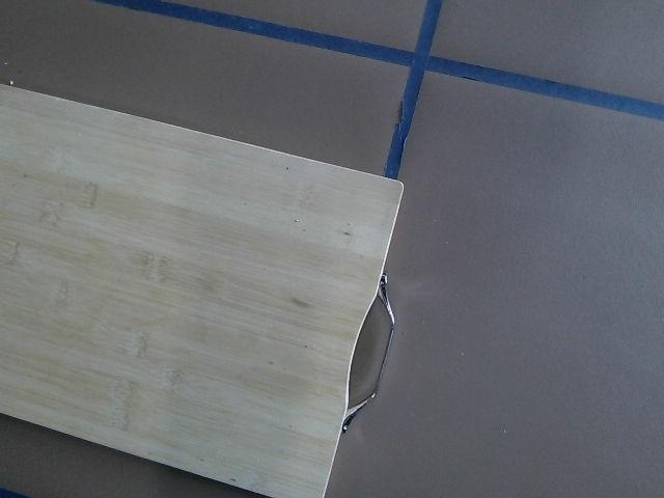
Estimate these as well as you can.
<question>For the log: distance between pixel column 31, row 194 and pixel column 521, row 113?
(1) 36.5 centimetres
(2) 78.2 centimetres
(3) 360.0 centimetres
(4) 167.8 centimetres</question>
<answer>1</answer>
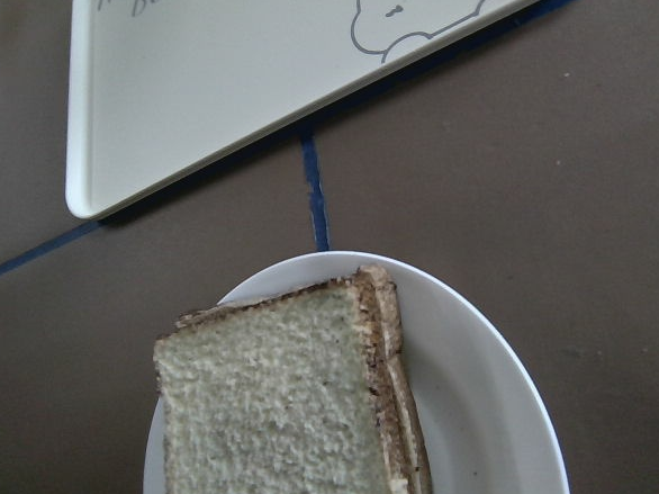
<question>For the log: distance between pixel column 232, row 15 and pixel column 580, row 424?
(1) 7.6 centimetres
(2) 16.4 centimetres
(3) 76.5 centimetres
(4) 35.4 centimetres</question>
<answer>4</answer>
